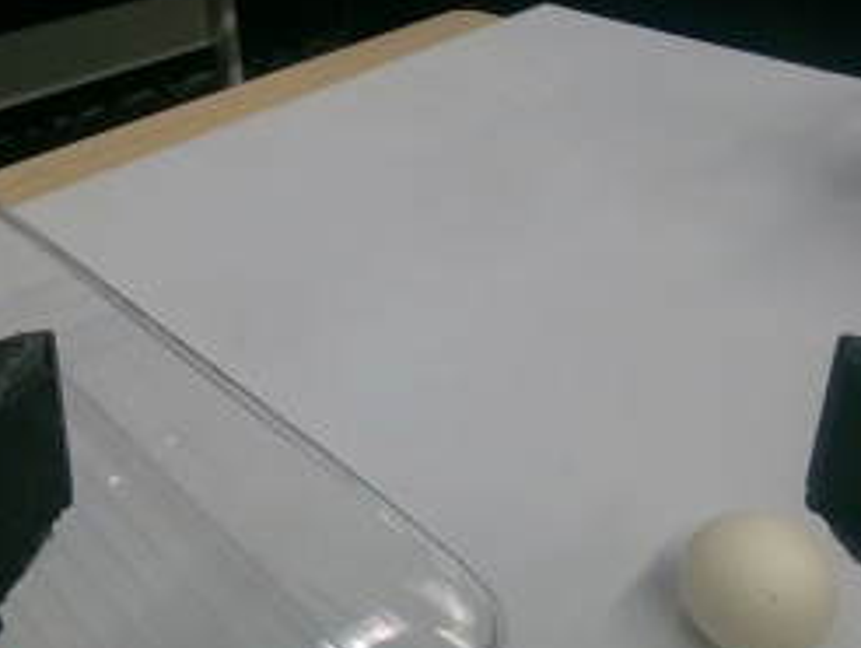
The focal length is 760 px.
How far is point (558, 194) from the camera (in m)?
0.43
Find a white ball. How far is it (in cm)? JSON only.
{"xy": [761, 600], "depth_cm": 19.7}
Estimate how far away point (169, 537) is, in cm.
25.8
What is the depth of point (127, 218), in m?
0.42
